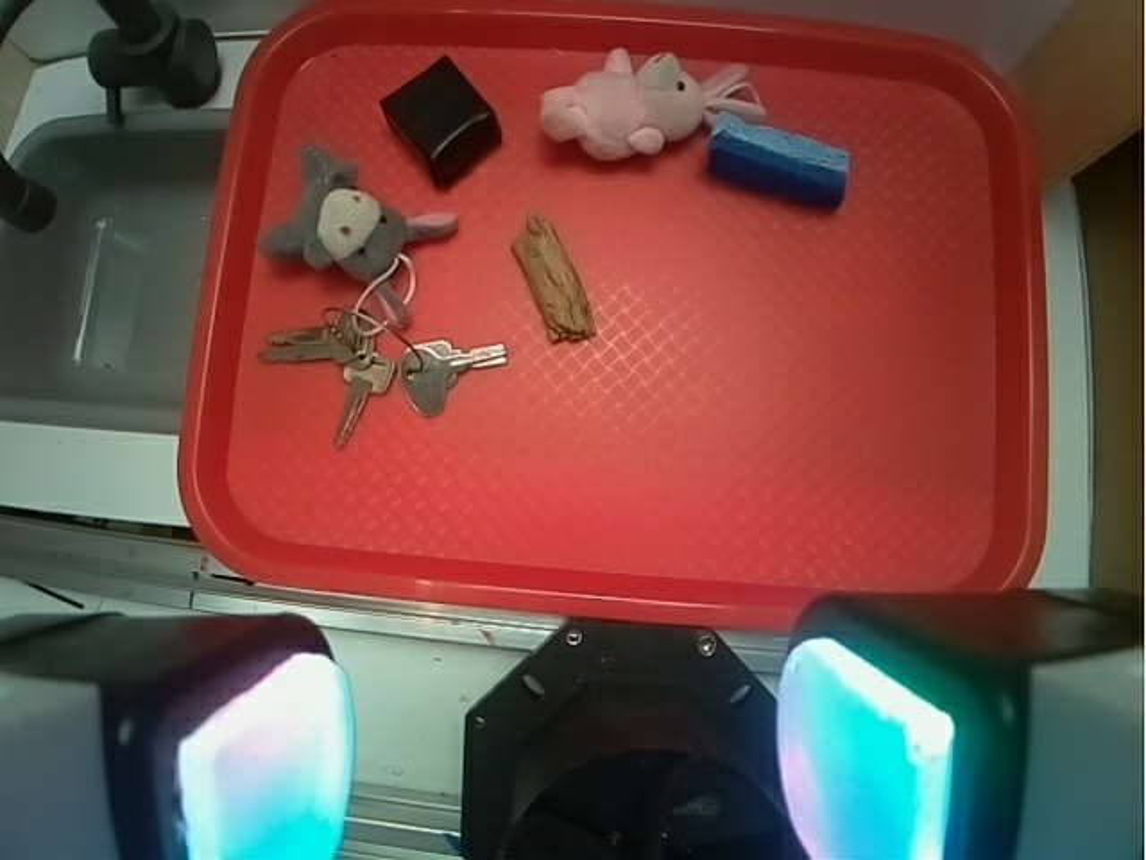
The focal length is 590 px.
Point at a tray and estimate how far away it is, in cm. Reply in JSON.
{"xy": [801, 411], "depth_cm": 29.4}
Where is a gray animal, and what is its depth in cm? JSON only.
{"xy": [341, 224], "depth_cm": 26.6}
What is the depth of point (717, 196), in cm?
30.2
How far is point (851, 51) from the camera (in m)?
0.301
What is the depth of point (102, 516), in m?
0.303
